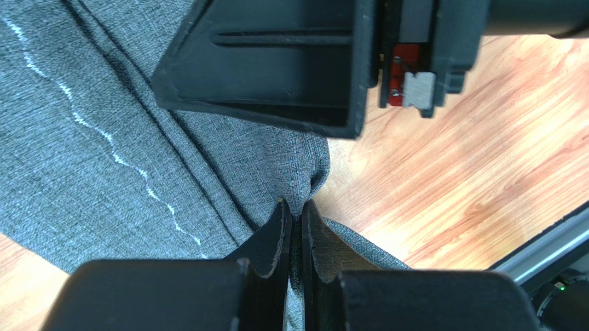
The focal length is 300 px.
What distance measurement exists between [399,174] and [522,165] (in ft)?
0.371

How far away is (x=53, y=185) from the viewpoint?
14.1 centimetres

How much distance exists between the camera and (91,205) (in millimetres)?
149

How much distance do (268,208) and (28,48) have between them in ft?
0.410

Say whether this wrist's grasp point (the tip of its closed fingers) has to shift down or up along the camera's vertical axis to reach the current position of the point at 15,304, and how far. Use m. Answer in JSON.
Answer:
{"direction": "down", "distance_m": 0.055}

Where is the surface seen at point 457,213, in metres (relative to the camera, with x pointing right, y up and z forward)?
(0.124, -0.035, 0.233)

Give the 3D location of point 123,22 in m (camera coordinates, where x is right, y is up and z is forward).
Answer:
(-0.076, 0.063, 0.129)

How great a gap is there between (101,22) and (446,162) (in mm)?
216

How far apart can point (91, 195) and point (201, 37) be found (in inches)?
4.17

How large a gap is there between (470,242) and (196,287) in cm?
27.3

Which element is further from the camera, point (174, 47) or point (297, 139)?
point (297, 139)

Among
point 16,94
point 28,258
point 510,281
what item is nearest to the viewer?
point 510,281

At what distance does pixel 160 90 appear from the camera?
108 millimetres

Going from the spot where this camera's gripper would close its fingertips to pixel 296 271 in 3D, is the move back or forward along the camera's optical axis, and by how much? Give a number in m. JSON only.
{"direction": "back", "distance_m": 0.048}

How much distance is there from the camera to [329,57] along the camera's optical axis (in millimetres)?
83

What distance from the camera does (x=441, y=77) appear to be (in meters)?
0.074

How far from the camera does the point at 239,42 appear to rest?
9.1 centimetres

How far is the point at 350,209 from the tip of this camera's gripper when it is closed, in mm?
65

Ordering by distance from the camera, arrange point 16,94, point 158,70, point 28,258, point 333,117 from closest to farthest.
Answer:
point 333,117
point 158,70
point 16,94
point 28,258

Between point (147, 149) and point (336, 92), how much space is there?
10.6 centimetres

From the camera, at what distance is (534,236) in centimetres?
27.4

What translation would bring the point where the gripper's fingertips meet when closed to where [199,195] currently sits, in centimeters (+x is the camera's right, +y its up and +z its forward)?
(-5.3, 0.4, 1.2)

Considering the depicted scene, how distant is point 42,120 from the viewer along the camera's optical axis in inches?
5.18

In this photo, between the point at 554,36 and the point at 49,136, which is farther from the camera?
the point at 49,136

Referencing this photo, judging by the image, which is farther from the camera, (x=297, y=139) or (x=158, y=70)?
(x=297, y=139)

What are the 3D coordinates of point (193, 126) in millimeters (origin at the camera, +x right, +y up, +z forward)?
(-54, 21, 152)

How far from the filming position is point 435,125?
197 mm
